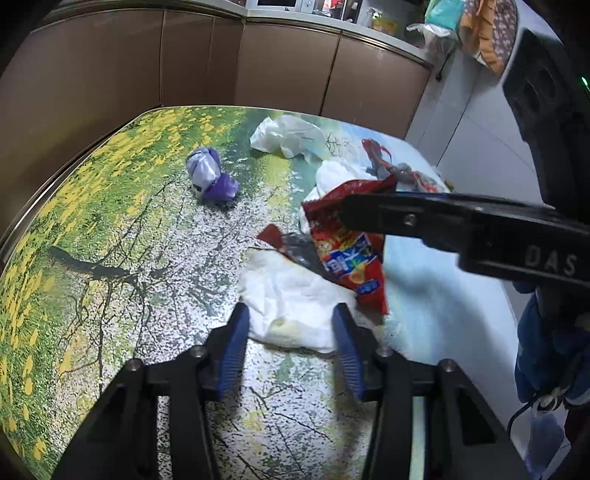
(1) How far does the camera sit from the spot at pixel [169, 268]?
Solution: 139 millimeters
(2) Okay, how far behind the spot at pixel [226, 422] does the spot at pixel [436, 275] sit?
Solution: 91 millimeters
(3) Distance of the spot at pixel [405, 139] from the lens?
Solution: 967 millimeters
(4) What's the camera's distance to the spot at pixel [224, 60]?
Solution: 683 millimeters
